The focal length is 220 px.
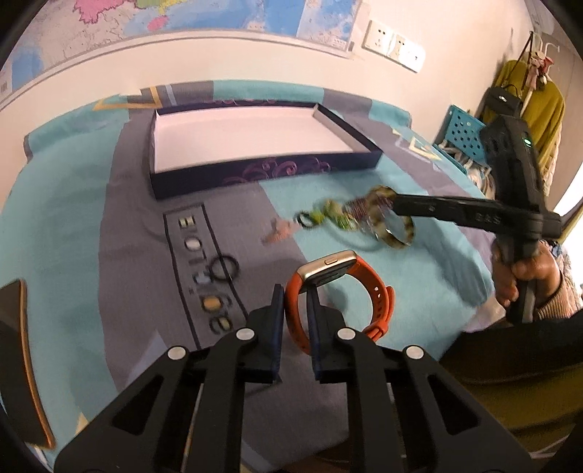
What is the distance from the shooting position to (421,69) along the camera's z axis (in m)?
0.483

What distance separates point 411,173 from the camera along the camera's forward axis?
1.119 feet

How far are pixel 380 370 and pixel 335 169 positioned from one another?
25.0cm

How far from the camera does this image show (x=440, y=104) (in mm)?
643

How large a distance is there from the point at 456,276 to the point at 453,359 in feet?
0.343

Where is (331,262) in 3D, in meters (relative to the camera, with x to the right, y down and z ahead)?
(0.022, 0.016, 0.127)

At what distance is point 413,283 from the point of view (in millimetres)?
188

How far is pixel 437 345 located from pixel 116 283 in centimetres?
26.4

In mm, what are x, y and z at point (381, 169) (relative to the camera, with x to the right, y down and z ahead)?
(137, -102, 318)

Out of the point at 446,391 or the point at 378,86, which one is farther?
the point at 378,86

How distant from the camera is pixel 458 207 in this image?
13.8 centimetres

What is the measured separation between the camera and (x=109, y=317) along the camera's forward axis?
106 millimetres

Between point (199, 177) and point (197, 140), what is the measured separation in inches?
4.18

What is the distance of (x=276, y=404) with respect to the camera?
105 millimetres

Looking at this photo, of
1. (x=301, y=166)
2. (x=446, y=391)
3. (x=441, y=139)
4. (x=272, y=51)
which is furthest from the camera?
(x=441, y=139)

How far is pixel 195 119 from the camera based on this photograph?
0.955 ft

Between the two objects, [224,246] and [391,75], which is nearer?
[224,246]

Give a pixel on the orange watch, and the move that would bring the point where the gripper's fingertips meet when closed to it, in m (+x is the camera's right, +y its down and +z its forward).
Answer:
[339, 287], offset (0.036, 0.007, 0.039)
